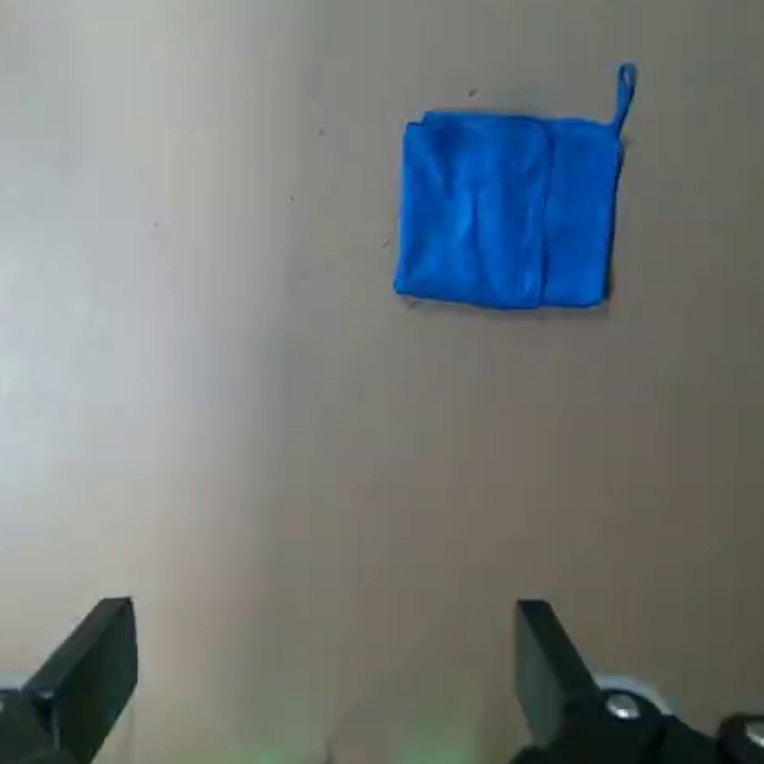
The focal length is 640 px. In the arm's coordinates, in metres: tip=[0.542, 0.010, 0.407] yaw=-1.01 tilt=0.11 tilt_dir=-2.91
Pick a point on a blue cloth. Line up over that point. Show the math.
Blue cloth: pixel (507, 194)
Going straight down, the gripper lands at: (373, 341)
Error right in the picture: about 0.107 m
Error up in the picture: about 0.118 m
Picture right, in the arm's axes = (cos(yaw), sin(yaw)) = (cos(-1.01), sin(-1.01)) = (0.532, -0.847)
Picture up, in the arm's axes = (-sin(yaw), cos(yaw)) = (0.847, 0.532)
Move = error right * picture right + error up * picture up = 0.107 * (0.532, -0.847) + 0.118 * (0.847, 0.532) = (0.157, -0.028) m
Goal = tip + move = (0.542, 0.010) + (0.157, -0.028) = (0.699, -0.018) m
Length of the move = sqrt(0.157^2 + (-0.028)^2) = 0.159 m
Lined up before moving (within 0.02 m)? 0.159 >= 0.02, so no
